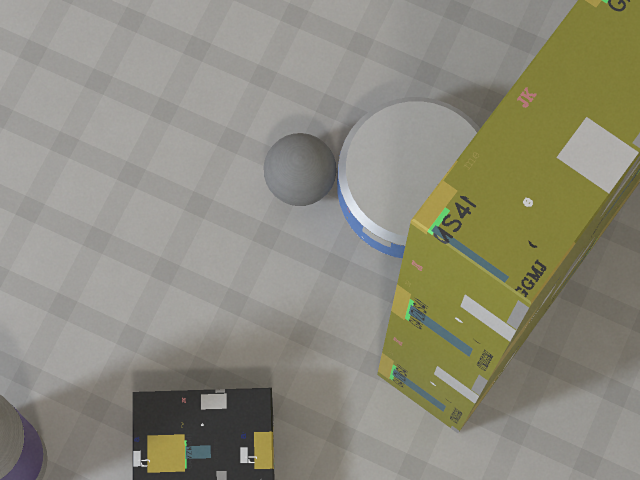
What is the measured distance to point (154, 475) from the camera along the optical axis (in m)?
0.836

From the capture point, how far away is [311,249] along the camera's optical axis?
2.954ft

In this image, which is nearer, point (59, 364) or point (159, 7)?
point (59, 364)

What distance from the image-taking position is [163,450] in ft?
2.753

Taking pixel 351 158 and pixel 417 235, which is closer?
pixel 417 235

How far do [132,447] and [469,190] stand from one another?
12.17 inches

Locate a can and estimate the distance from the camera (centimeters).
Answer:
(397, 166), 87.7 centimeters

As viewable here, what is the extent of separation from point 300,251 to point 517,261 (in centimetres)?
31.7

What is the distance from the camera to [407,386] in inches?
33.65

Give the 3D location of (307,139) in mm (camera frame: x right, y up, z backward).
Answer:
(-7, 54, -881)

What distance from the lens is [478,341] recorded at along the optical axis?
68.3cm

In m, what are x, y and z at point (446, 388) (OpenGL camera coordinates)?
(0.062, -0.073, -0.798)

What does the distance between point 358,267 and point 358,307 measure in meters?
0.023

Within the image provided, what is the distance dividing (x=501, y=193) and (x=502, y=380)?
0.297 m

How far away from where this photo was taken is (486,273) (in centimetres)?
59.4

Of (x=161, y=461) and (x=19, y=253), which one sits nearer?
(x=161, y=461)

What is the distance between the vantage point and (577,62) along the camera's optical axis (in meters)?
0.616

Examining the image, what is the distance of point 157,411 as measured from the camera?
0.845 meters
